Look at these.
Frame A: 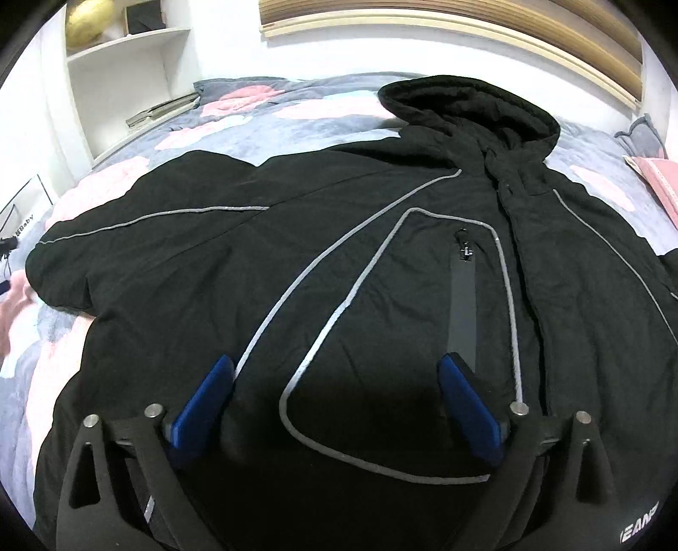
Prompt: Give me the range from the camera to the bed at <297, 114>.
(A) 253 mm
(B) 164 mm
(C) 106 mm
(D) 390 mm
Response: (D)

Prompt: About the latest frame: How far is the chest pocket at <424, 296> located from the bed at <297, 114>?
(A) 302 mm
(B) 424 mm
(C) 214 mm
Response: (B)

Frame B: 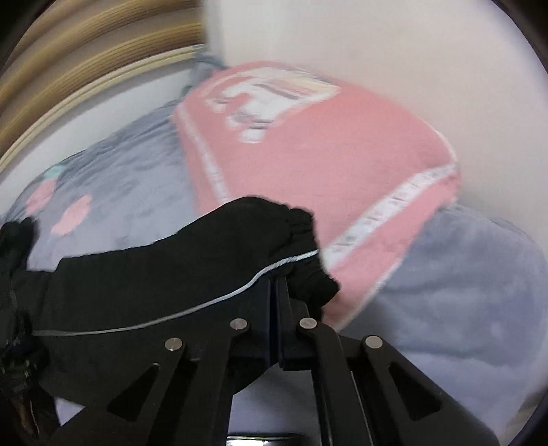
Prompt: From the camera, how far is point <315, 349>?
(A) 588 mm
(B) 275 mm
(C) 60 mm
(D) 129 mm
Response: (C)

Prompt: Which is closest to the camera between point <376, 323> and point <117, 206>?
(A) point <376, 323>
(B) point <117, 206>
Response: (A)

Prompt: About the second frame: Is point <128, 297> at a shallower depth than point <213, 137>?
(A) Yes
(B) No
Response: (A)

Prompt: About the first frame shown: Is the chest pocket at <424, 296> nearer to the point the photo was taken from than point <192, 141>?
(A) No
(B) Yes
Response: (B)

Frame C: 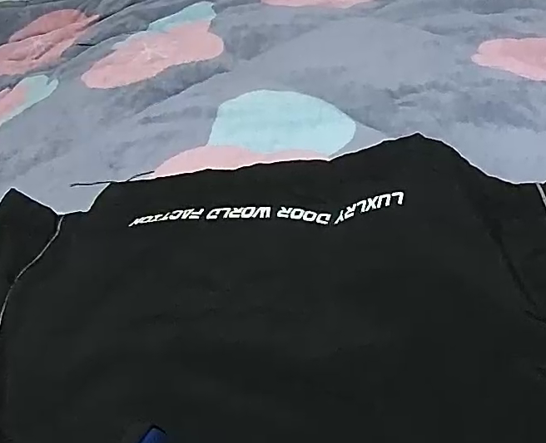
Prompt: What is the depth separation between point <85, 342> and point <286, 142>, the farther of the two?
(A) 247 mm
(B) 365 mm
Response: (A)

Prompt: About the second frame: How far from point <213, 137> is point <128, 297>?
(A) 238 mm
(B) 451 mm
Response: (A)

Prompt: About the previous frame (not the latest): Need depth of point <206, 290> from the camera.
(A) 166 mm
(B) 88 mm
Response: (A)

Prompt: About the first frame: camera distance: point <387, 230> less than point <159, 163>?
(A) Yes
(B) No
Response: (A)

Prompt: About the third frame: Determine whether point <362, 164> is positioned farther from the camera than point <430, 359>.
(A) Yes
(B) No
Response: (A)

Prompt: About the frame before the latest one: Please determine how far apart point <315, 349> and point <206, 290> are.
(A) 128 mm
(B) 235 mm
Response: (A)

